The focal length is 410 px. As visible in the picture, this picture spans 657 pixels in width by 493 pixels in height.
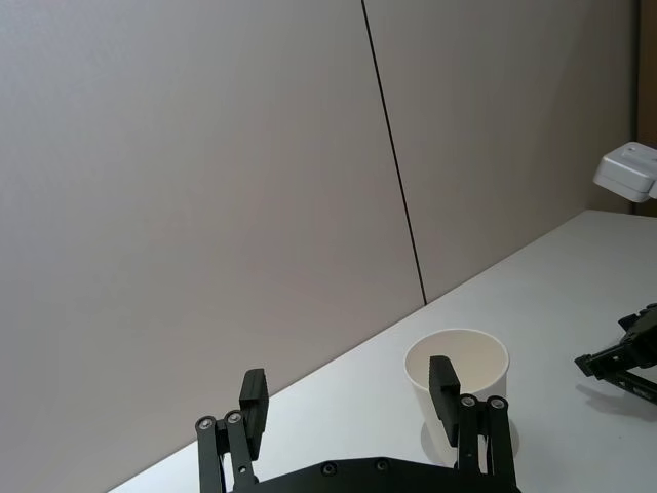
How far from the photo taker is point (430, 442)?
430 millimetres

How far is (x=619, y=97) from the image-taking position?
85.7 centimetres

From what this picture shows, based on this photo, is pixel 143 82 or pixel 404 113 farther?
pixel 404 113

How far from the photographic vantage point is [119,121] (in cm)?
41.1

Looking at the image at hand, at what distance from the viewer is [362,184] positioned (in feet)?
1.912

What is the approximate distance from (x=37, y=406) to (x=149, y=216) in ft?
0.787

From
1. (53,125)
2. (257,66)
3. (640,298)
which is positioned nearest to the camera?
(53,125)

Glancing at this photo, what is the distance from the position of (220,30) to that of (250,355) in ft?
1.331

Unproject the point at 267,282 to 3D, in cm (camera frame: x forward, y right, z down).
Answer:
(54.5, -8.1, 4.7)

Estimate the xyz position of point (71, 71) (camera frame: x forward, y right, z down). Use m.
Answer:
(0.380, -0.244, -0.168)

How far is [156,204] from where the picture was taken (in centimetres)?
44.9

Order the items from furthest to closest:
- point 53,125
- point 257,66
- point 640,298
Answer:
point 640,298 → point 257,66 → point 53,125

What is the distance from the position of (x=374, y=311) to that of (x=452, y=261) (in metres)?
0.178

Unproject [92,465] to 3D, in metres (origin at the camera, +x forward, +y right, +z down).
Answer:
(0.483, -0.284, 0.263)

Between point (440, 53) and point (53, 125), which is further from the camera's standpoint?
point (440, 53)

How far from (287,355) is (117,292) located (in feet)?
0.819

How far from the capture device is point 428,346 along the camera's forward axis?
1.300ft

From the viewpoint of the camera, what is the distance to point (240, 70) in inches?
18.01

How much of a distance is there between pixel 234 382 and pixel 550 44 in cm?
77.1

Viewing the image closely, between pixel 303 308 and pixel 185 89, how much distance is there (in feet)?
1.054

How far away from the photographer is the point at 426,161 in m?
0.633

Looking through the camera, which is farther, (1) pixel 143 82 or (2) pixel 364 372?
(2) pixel 364 372

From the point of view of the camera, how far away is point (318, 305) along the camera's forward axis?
597 mm
